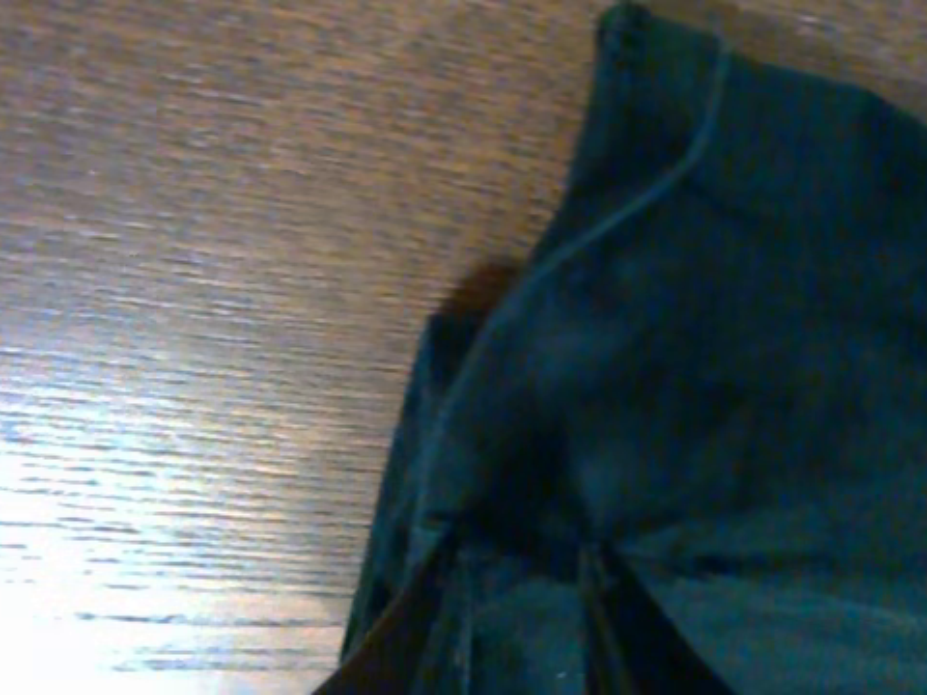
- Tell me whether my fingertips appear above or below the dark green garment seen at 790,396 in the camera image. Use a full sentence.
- In the camera image, the fingertips are below the dark green garment seen at 790,396.
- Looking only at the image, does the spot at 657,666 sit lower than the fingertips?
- Yes.
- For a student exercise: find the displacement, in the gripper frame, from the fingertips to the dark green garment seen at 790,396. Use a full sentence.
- Along the gripper's own axes, the dark green garment seen at 790,396 is offset from the fingertips by 4.9 cm right, 1.3 cm up and 2.9 cm forward.
